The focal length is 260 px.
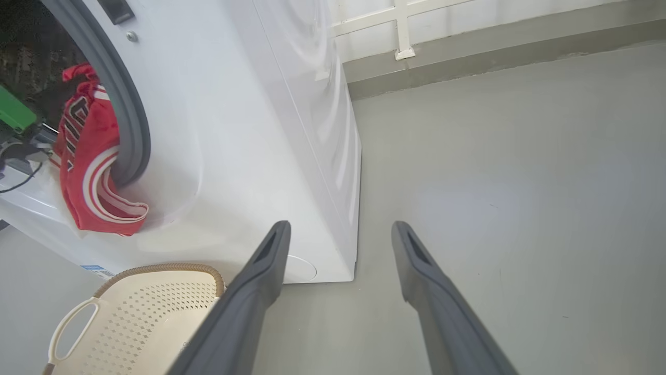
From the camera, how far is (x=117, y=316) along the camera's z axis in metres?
0.460

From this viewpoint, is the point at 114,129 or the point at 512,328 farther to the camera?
the point at 512,328

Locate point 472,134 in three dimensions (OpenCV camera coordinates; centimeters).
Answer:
(35.8, -13.2, 64.6)

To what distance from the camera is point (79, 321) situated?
433 millimetres

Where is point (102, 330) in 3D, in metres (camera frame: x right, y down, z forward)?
(-0.412, 0.259, 0.434)

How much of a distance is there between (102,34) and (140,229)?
0.935 feet

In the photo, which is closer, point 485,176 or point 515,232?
point 515,232

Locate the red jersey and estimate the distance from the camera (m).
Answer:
[88,157], 0.289 m

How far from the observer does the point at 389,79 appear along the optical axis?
880mm

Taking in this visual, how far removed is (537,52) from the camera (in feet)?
2.519

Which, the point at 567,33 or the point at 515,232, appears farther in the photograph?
the point at 567,33

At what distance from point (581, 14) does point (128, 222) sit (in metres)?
1.341

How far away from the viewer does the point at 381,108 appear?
0.867 m

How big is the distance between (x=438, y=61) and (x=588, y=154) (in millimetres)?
515

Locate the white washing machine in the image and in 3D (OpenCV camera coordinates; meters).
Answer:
(250, 130), at (-0.076, -0.052, 0.236)

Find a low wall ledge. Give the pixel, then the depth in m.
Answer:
[494, 47], 0.799 m

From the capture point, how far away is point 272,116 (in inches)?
8.84

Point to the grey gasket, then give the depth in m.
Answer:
[123, 114], 0.256 m

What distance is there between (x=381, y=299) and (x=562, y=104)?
0.663 m

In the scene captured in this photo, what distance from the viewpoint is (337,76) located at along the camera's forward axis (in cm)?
51.4

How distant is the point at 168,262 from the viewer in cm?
46.3
